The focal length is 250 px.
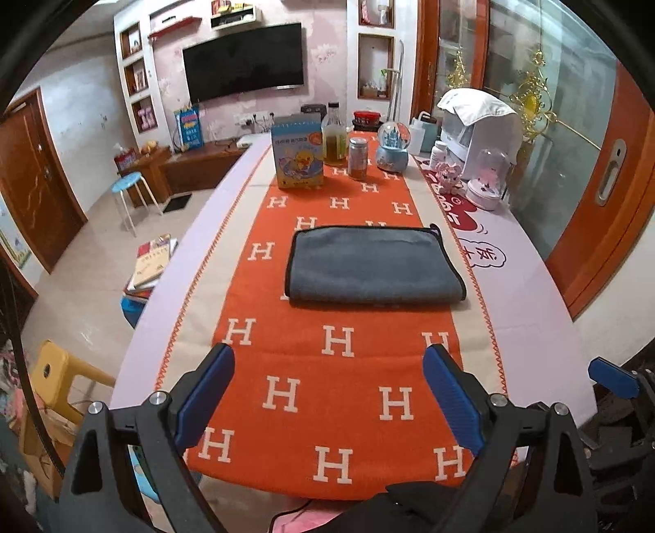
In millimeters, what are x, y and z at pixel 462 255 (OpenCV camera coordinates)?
(282, -46, 464)

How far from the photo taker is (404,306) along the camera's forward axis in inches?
15.35

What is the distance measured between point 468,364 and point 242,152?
2.163m

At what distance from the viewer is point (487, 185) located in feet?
1.872

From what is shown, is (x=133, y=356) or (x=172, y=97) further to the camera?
(x=172, y=97)

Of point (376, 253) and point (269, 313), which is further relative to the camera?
point (376, 253)

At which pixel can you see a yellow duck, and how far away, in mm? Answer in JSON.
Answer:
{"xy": [298, 158], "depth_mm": 572}

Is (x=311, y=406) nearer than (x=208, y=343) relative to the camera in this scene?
Yes

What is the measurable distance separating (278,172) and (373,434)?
59.4 cm

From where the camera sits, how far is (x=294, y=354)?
0.340 meters

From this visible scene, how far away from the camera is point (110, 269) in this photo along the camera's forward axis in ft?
4.959

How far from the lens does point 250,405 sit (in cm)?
29.0

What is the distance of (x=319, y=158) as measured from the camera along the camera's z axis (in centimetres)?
58.0

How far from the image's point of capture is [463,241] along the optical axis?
49.8 cm

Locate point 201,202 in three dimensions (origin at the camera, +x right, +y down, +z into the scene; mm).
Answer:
(-1128, -679, 2018)

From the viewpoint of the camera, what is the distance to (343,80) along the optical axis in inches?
66.15

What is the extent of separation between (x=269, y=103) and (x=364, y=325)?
2.311 metres

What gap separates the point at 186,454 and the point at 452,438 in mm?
352
